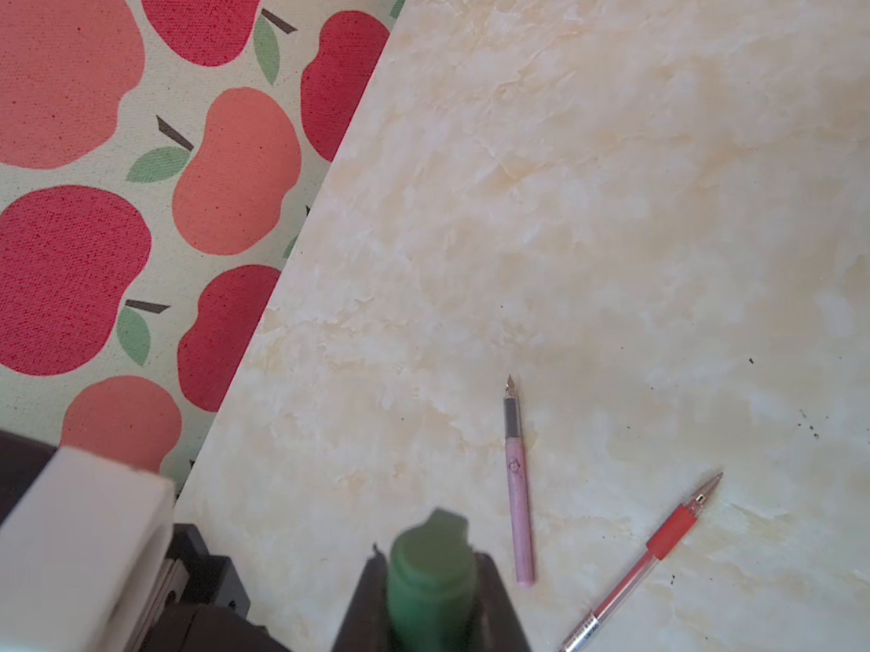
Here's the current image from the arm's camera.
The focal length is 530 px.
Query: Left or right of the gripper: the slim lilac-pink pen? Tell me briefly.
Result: Right for the slim lilac-pink pen.
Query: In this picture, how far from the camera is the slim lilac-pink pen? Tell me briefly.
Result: Maybe 34.3 cm.
